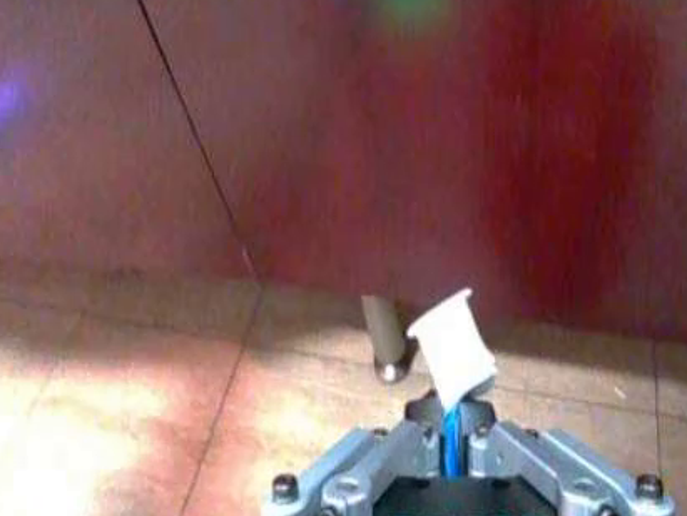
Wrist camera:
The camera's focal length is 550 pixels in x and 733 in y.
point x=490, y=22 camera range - 14.4 inches
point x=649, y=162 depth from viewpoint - 15.4 inches
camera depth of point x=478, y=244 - 20.0 inches
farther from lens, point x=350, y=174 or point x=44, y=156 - point x=44, y=156
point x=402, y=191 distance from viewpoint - 19.6 inches
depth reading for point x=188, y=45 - 18.5 inches
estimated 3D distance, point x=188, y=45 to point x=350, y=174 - 6.2 inches
